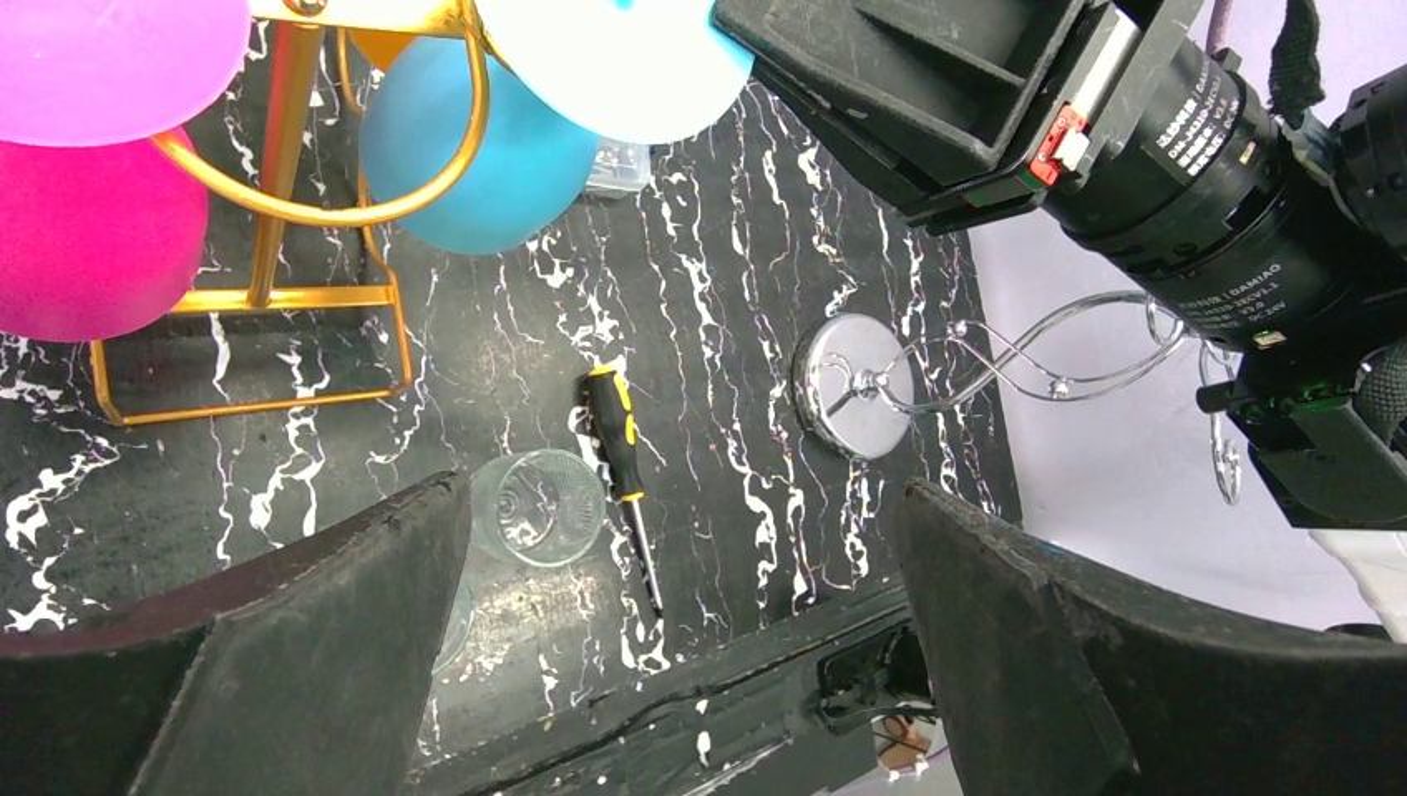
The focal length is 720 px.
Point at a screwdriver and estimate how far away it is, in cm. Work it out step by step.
Position in the image: (608, 393)
Endpoints: (600, 366), (661, 611)
Size in the image = √((661 − 600)² + (611 − 366)²) = 252 px
Actual size ≈ 19.8 cm
Distance = focal length × actual size ÷ size in the image = 720 × 19.8 ÷ 252 = 56.6 cm
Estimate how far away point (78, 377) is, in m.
0.389
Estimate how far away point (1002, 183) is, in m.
0.182
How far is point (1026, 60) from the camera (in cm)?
18.8
